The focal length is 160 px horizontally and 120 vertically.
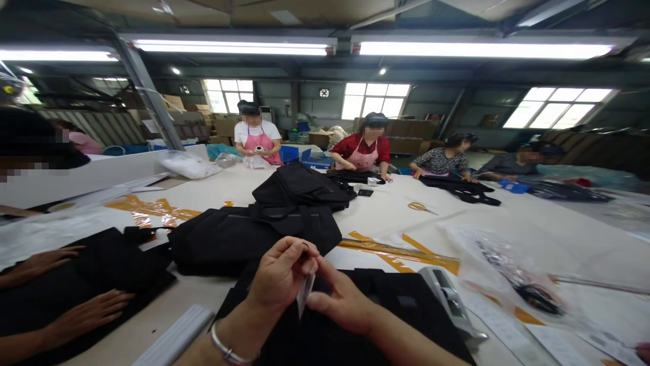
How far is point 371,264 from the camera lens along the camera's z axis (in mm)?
623

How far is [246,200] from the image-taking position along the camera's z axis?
41.52 inches

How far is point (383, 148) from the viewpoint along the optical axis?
1458 millimetres

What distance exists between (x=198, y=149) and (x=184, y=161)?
0.857 ft

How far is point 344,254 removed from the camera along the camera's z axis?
652 mm

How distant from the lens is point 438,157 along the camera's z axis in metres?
1.861

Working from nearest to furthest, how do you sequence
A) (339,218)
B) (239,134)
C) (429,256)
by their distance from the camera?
(429,256) < (339,218) < (239,134)

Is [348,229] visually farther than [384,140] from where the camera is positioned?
No

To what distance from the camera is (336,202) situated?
86.9 centimetres

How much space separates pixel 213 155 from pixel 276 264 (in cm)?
393.2

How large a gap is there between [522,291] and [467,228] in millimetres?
335

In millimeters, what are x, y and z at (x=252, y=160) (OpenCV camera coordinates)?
(-726, -315, 1648)

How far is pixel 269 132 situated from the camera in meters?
1.601

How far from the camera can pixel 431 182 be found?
61.56 inches

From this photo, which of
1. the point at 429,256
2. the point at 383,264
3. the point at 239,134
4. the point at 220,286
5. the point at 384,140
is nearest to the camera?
the point at 220,286

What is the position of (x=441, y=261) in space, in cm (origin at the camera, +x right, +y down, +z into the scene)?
(52.2, 45.1, 68.6)

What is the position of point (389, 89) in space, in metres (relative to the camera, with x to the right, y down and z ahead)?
(3.016, -5.587, 7.031)

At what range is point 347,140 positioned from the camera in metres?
1.456

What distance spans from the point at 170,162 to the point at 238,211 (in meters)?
1.212

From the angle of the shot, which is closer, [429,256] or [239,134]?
[429,256]

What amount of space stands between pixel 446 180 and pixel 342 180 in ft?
3.828

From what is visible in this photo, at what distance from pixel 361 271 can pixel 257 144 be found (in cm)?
166.8

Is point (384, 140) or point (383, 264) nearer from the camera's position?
point (383, 264)
